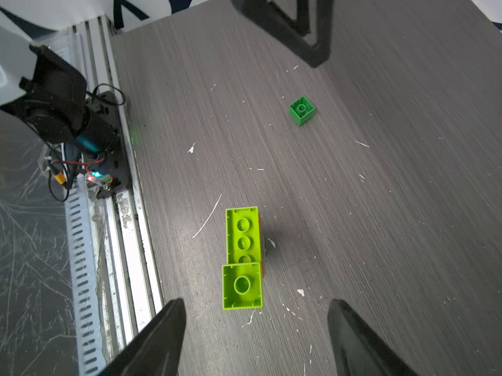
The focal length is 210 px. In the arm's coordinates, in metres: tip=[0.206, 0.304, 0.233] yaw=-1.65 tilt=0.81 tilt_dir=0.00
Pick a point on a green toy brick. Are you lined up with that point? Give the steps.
Green toy brick: at (243, 290)
Going straight down, the gripper lands at: (274, 282)
Gap right in the image ≈ -0.021 m
Gap up in the image ≈ 0.000 m
Image right, in the arm's axes = (cos(yaw), sin(yaw)) = (cos(-1.65), sin(-1.65)) = (-0.079, -0.997)
Image up, in the arm's axes = (-sin(yaw), cos(yaw)) = (0.997, -0.079)
Move = gap right * image right + gap up * image up = -0.021 * (-0.079, -0.997) + 0.000 * (0.997, -0.079) = (0.002, 0.021) m
Goal = tip + move = (0.206, 0.304) + (0.002, 0.021) = (0.208, 0.325) m
Distance to move = sqrt(0.002^2 + 0.021^2) = 0.021 m
Lined up (within 0.02 m)? 0.021 >= 0.02, so no
